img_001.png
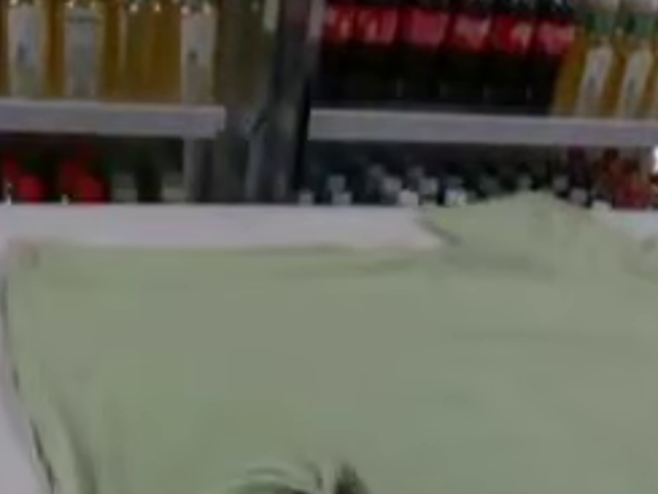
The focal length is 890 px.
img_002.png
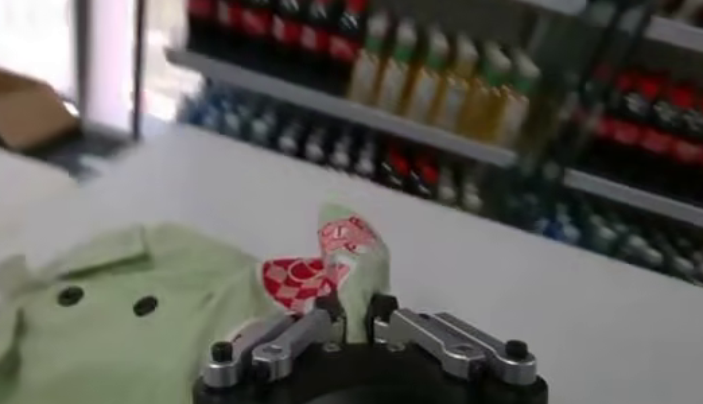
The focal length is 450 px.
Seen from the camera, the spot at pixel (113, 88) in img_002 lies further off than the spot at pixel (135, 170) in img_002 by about 134 cm.
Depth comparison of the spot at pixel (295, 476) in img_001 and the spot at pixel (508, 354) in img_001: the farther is the spot at pixel (508, 354) in img_001.
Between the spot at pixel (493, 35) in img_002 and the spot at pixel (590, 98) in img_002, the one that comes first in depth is the spot at pixel (590, 98) in img_002.
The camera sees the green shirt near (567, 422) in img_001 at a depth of 46 cm.
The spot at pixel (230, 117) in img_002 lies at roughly 117 cm from the camera.
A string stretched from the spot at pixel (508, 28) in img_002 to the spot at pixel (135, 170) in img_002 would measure 111 cm.
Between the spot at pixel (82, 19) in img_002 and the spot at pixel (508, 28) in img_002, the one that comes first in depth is the spot at pixel (508, 28) in img_002.
